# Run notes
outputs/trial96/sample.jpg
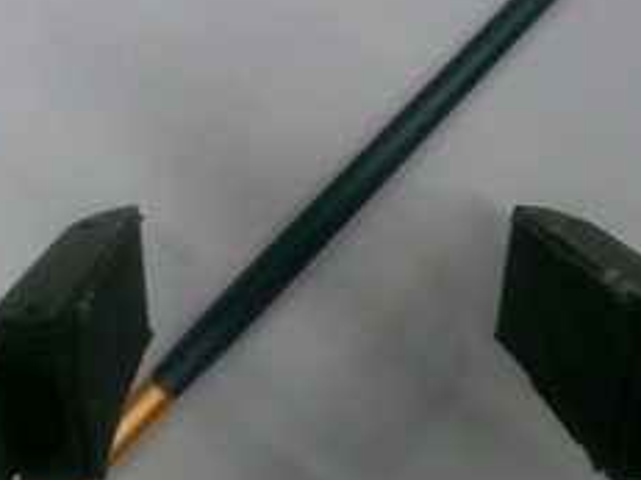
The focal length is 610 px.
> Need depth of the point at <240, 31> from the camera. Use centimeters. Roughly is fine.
11 centimetres
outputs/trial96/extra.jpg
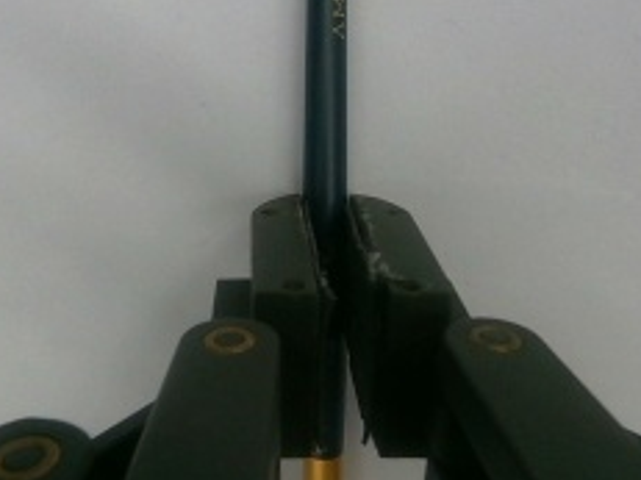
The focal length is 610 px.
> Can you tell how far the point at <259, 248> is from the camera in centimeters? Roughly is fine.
8 centimetres
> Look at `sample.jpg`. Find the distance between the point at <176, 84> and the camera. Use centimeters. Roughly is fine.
12 centimetres
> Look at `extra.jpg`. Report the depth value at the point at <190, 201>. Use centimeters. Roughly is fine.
11 centimetres
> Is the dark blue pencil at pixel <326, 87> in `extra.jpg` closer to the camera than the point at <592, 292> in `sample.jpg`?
nope
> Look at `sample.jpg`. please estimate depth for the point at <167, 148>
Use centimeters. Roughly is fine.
12 centimetres
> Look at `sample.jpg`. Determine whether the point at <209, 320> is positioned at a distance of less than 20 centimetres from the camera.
yep
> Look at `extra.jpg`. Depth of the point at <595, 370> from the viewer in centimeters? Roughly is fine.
12 centimetres
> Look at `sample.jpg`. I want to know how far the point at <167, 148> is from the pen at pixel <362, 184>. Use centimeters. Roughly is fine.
4 centimetres
